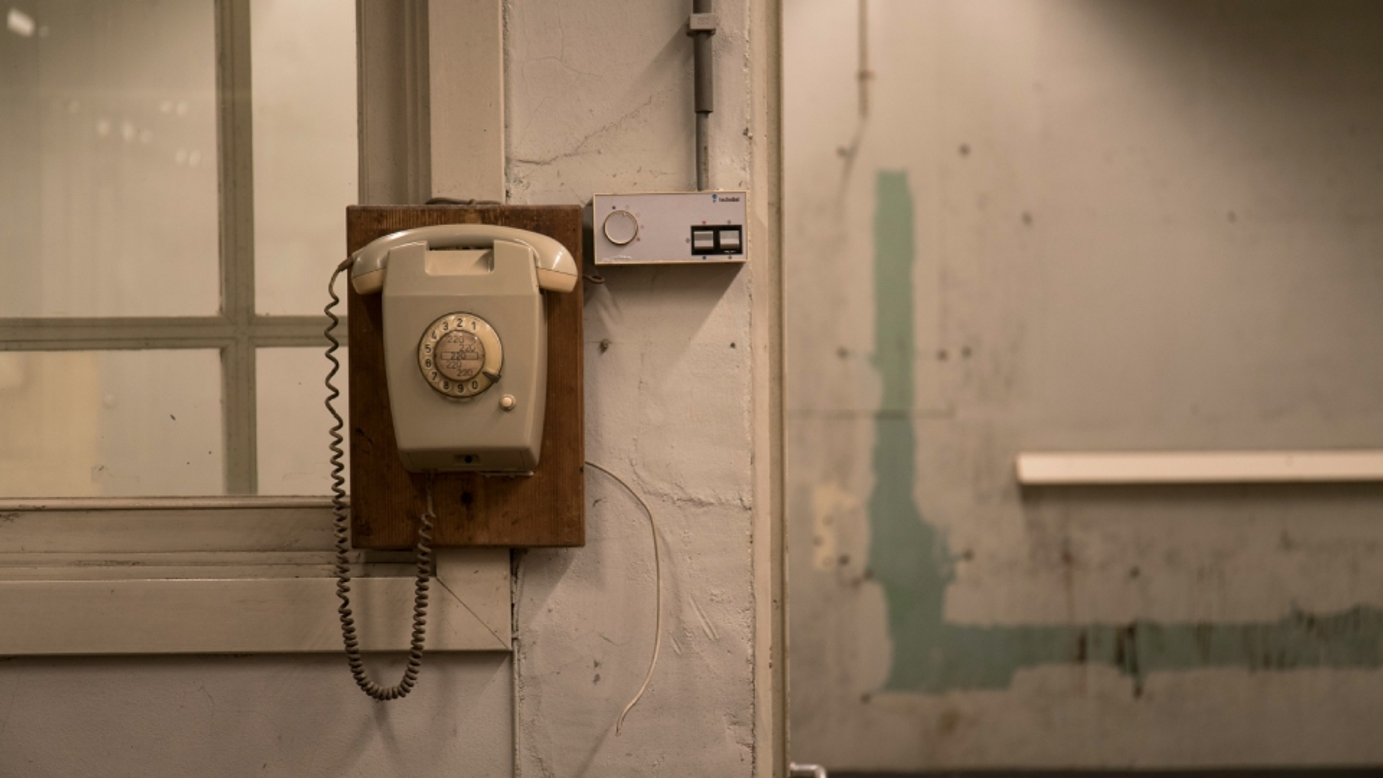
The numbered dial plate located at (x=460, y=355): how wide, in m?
about 0.075m
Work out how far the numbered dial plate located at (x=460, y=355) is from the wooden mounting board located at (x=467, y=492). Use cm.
about 15.4cm
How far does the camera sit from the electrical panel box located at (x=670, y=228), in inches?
about 37.2in
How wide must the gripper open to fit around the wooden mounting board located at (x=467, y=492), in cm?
about 21.9cm
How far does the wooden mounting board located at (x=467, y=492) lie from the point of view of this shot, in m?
about 0.936m
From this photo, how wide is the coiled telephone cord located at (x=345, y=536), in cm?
about 9.1cm
